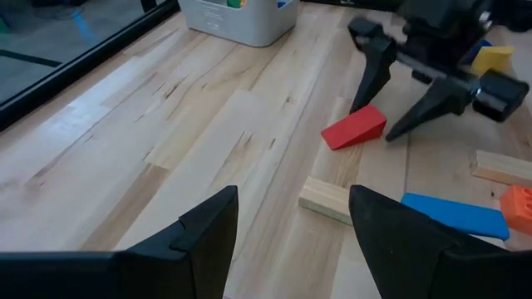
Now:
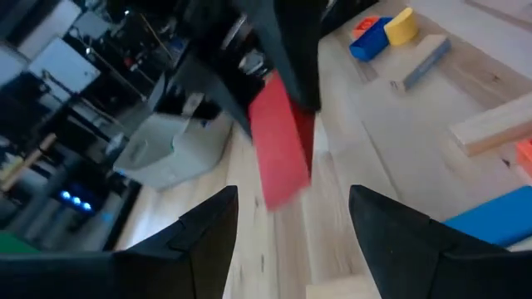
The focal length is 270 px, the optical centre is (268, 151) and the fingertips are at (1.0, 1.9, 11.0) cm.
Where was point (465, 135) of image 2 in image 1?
[482, 161]
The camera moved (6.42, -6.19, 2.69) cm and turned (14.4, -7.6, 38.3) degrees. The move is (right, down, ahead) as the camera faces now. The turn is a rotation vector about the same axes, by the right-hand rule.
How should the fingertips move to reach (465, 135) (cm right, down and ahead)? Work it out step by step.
In image 1: (482, 161)
Lens distortion: small
With the camera's turn undone = (482, 161) rotated by (-14.4, 7.6, -38.3) degrees = (515, 68)
Parallax in y = 68 - 135 = -67 px
Pixels from centre = 68 - 151 = -83 px
Depth = (focal length * move down - pixels from centre * move ahead) / parallax = (270 * (-6.19) - (-83) * 2.69) / (-67) = (-1671.3 - (-223.27)) / (-67) = -1448.03 / (-67) = 21.6 cm
Right of the camera = (x - centre x) * depth / focal length = (465 - 268) * 21.6 / 270 = 15.8 cm
Down from the camera = (y - centre y) * depth / focal length = (135 - 151) * 21.6 / 270 = -1.3 cm
From the fingertips = (right, down, depth) - fingertips = (15.8, -1.3, 21.6) - (1.0, 1.9, 11.0) = (14.8, -3.2, 10.6) cm
Would the fingertips close on that exact spot? no
